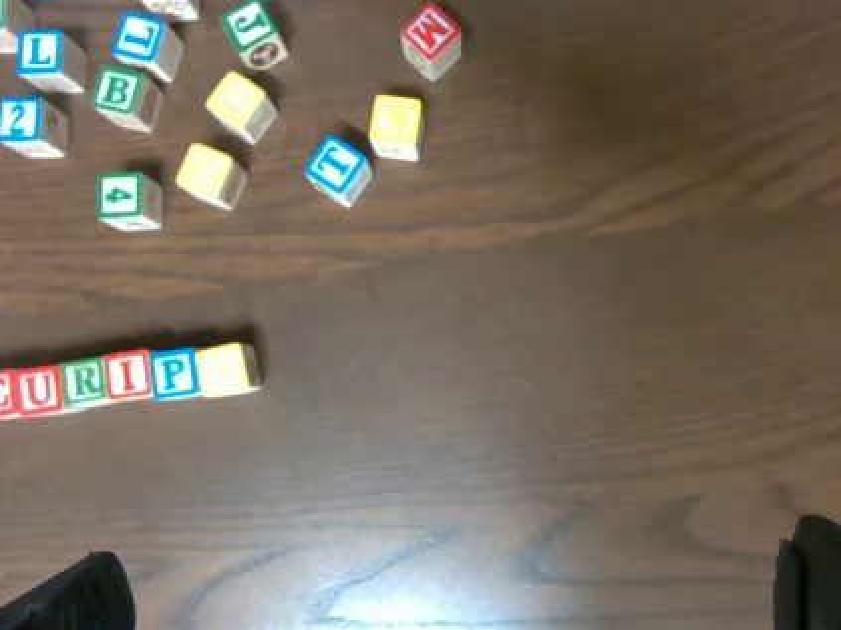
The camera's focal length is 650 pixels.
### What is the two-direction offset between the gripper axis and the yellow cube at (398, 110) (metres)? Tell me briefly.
You'd move 0.03 m to the left and 0.04 m up.

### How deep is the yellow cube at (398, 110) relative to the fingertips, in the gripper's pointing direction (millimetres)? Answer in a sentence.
Projected onto the approach axis, the distance from the fingertips to the yellow cube at (398, 110) comes to 370 mm.

